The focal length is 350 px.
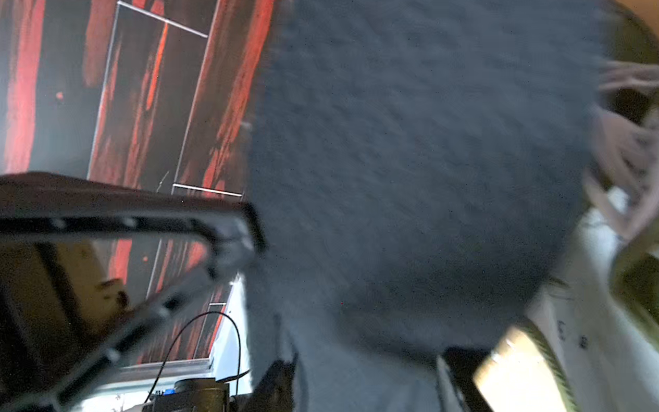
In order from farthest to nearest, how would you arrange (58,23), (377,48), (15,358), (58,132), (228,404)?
(58,132), (58,23), (228,404), (15,358), (377,48)

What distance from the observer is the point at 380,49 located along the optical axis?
0.196ft

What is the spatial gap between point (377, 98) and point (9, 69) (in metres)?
0.592

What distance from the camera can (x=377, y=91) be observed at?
6.4cm

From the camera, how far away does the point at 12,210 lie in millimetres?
87

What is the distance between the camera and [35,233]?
9.0 cm

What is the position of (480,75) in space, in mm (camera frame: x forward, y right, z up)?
(56, 26, 21)

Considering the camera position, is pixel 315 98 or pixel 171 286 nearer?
pixel 315 98

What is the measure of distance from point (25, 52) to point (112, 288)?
50.6cm

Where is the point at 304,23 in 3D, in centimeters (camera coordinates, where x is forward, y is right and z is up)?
(6.2, -0.4, 3.1)

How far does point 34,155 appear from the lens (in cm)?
52.8

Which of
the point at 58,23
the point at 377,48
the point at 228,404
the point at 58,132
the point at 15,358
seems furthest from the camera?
the point at 58,132

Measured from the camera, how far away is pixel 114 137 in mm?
552

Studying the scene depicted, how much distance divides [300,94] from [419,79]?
24mm

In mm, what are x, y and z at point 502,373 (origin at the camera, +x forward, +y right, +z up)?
(213, 106, -94)

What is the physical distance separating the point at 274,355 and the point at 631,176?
120 mm

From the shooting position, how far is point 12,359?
0.091 meters

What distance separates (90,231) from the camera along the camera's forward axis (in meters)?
0.096

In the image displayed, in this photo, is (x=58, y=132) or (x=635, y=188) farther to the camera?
(x=58, y=132)

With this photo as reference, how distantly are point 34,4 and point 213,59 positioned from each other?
0.689 feet

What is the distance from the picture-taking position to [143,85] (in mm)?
526

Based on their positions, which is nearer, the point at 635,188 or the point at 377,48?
the point at 377,48

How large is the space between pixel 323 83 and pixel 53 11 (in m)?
0.545
